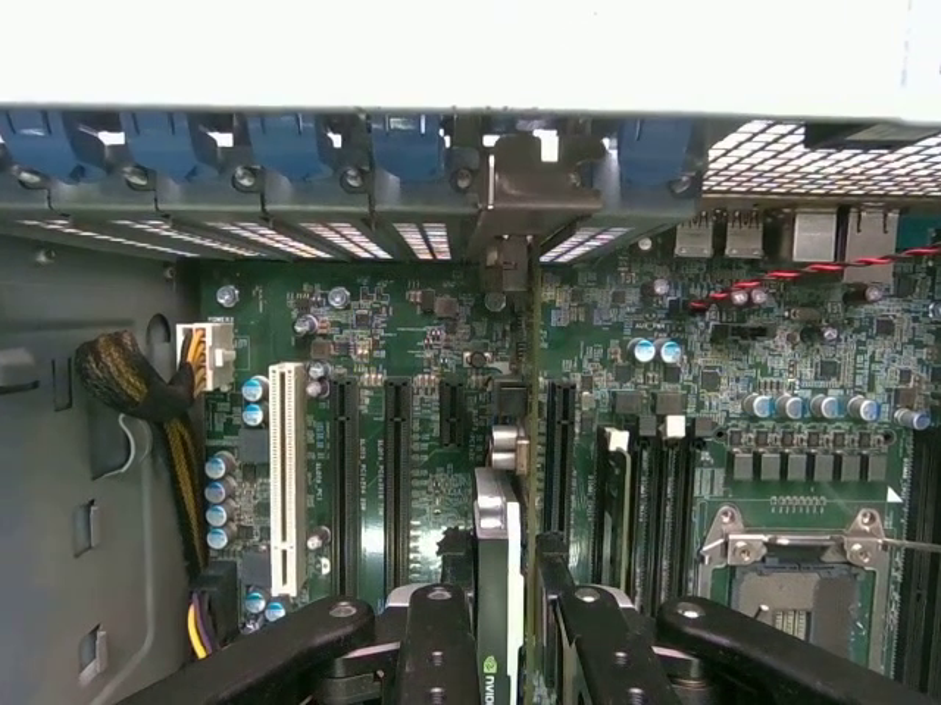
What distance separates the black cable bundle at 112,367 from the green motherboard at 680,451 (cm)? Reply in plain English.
Looks like 19 centimetres.

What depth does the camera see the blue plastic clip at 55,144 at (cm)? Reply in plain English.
Approximately 10 centimetres.

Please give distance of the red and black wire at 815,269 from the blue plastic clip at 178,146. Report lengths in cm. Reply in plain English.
It comes to 17 centimetres.

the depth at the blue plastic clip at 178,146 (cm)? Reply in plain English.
Approximately 10 centimetres.

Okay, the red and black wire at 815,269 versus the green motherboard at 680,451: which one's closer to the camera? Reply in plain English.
The red and black wire, by the look of it.

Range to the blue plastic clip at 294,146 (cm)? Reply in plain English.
About 10 centimetres.

